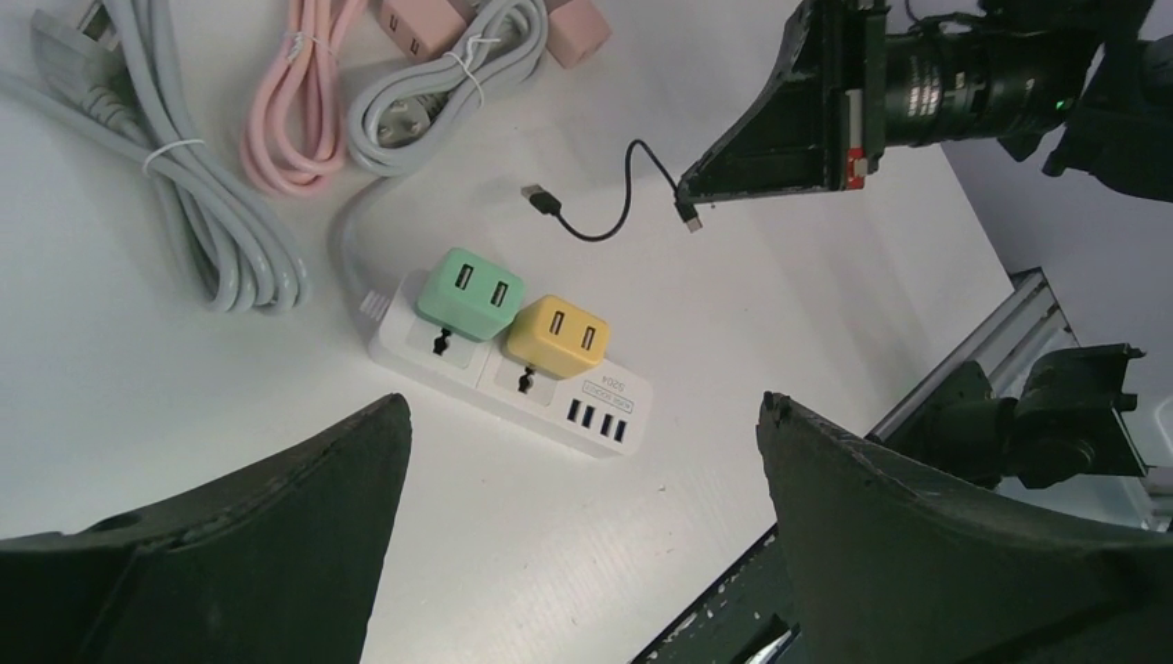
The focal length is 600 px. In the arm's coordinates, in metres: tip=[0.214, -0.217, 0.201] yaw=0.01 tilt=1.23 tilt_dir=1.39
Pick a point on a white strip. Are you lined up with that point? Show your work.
White strip: at (486, 376)
Going straight down, the gripper lands at: (416, 463)
Error right in the picture ≈ 0.026 m
Error up in the picture ≈ 0.043 m
Picture right, in the arm's axes = (cos(yaw), sin(yaw)) = (cos(0.01), sin(0.01)) = (1.000, 0.010)
Picture up, in the arm's axes = (-sin(yaw), cos(yaw)) = (-0.010, 1.000)
Move = error right · picture right + error up · picture up = 0.026 · (1.000, 0.010) + 0.043 · (-0.010, 1.000) = (0.026, 0.043) m
New position = tip + move = (0.214, -0.217) + (0.026, 0.043) = (0.240, -0.174) m
Length of the move = √(0.026² + 0.043²) = 0.050 m
Lined up (within 0.02 m)? 0.050 ≥ 0.02, so no
